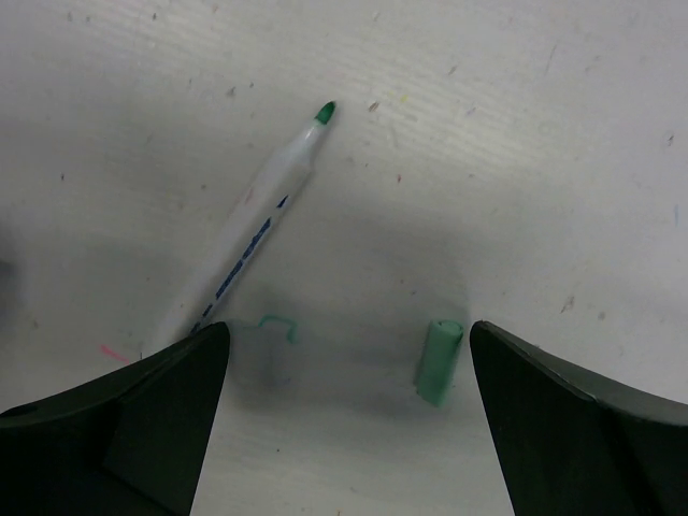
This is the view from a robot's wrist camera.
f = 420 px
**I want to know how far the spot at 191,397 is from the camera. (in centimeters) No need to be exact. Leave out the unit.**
12

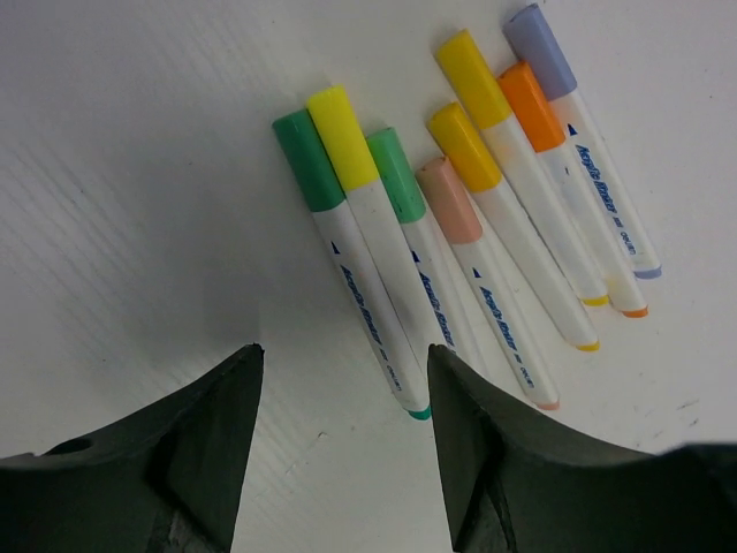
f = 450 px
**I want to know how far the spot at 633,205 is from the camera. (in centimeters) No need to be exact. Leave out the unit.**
18

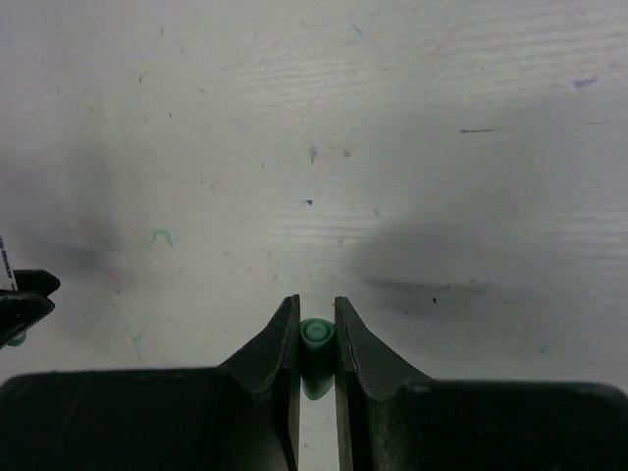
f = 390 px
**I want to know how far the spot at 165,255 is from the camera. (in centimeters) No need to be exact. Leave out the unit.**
22

